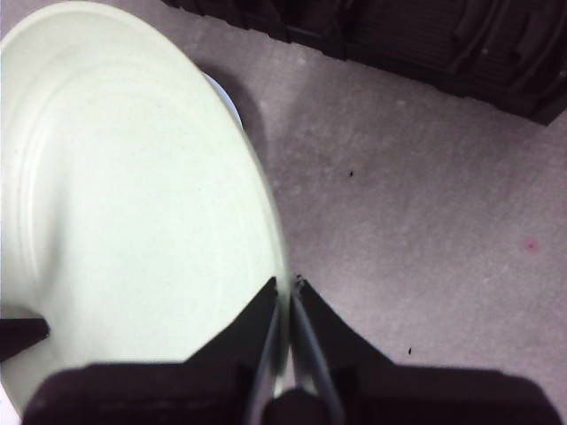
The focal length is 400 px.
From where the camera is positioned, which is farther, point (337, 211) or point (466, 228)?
point (337, 211)

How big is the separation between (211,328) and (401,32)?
31.5 centimetres

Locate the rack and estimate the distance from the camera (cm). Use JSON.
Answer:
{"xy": [426, 43], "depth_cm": 35.3}

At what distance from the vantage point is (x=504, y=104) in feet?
1.086

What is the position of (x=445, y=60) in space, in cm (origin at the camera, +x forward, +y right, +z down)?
(34.6, 13.3, -13.0)

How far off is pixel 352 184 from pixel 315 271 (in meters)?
0.091

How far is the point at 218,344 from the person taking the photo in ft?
0.282

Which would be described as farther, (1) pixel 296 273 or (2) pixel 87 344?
(1) pixel 296 273

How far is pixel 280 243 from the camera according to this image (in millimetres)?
119

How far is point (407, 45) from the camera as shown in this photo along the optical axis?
1.172 ft

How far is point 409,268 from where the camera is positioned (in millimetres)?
359

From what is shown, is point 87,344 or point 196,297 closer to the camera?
point 196,297

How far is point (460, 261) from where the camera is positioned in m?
0.347

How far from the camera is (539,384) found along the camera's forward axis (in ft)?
1.064

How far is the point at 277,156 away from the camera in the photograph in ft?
1.317

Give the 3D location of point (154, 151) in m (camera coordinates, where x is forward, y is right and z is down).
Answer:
(0.166, -0.056, -0.025)

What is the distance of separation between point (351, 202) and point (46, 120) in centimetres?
25.7

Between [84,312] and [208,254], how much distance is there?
9.1 centimetres
